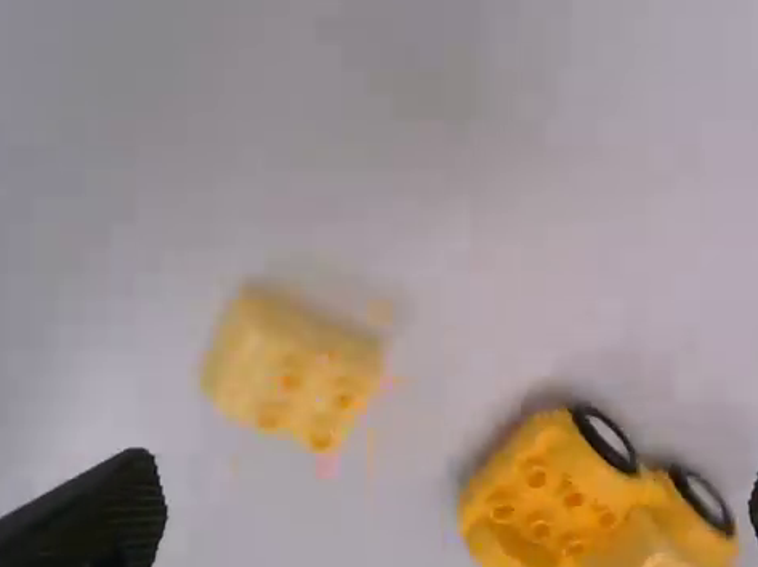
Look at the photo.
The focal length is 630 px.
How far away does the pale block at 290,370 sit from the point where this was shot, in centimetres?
16.4 cm.

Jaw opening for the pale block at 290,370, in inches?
1.9 in.

